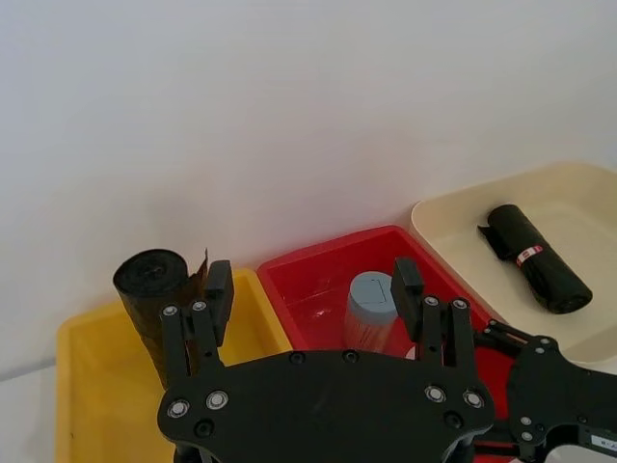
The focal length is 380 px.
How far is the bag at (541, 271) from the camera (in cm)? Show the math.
True size ≈ 17.6 cm
Opposite edges: (489, 211), (576, 310)
Size in the image = sqrt((576 - 489)^2 + (310 - 211)^2) = 132 px
Depth = focal length * true size / size in the image = 380 * 17.6 / 132 = 50.7 cm
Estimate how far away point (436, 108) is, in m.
0.423
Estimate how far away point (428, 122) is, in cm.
43.0
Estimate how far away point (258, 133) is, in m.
0.345
